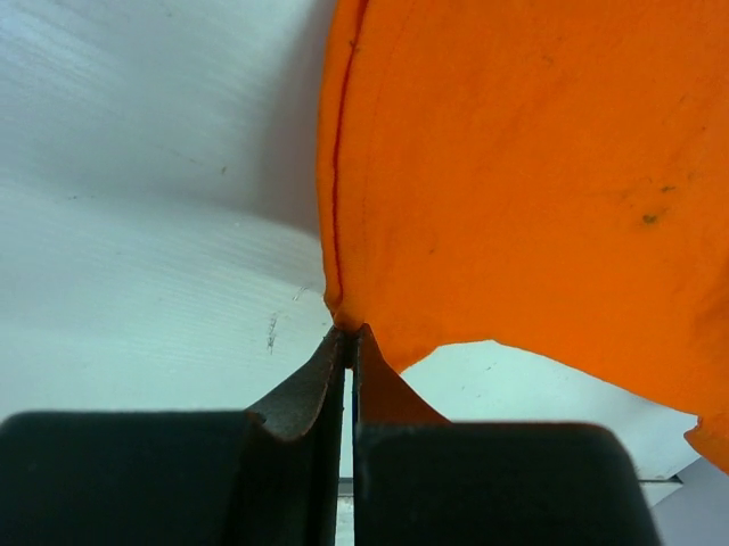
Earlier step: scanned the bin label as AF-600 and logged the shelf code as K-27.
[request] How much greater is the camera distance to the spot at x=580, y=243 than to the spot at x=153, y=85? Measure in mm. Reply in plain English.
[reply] The gap is 113 mm.
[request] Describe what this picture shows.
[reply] A dark two-jawed gripper pinches the edge of a stained orange cloth above a scuffed white surface.
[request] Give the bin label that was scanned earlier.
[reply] AF-600
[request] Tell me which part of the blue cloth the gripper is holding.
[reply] The cloth is orange; it's held by a corner.
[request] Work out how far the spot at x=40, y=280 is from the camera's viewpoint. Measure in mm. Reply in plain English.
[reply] Somewhere near 151 mm.
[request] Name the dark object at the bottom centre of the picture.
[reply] A robot gripper's jaws
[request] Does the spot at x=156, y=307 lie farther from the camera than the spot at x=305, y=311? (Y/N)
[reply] N.
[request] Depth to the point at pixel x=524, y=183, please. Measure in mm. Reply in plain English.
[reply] About 197 mm.
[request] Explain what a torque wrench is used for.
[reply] It tightens bolts or nuts to a specific torque.
